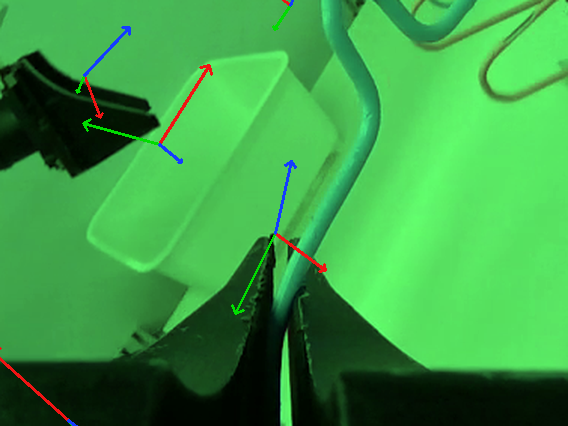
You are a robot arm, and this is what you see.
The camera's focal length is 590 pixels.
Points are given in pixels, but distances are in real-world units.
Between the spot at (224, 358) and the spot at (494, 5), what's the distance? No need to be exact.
Somewhere around 870mm.

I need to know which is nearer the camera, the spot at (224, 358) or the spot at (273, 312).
That would be the spot at (224, 358).

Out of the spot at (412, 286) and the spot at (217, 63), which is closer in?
The spot at (412, 286) is nearer.

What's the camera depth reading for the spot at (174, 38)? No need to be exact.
956mm or so.

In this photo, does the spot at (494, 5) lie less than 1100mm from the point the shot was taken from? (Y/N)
Y

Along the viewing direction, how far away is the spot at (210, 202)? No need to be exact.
It's about 730mm away.

